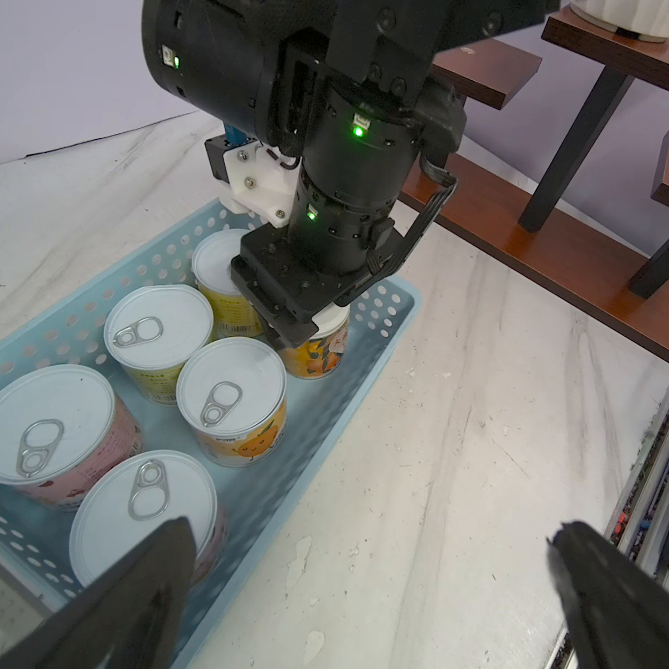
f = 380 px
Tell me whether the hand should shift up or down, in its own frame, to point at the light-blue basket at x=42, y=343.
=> down
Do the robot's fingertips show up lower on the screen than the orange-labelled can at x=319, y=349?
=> yes
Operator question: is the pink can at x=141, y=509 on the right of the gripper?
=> no
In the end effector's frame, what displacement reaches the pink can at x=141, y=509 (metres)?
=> 0.139 m left, then 0.101 m down, then 0.091 m forward
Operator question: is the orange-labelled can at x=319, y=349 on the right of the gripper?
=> no
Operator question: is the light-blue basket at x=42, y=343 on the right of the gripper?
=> no
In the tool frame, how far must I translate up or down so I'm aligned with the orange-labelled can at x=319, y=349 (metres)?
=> 0.069 m down
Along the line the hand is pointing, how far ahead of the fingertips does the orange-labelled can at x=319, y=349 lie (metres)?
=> 0.212 m
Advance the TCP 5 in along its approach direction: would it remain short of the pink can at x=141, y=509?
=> no
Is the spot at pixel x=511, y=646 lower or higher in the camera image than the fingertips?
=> lower
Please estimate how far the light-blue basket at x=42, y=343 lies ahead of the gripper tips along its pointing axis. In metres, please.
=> 0.165 m
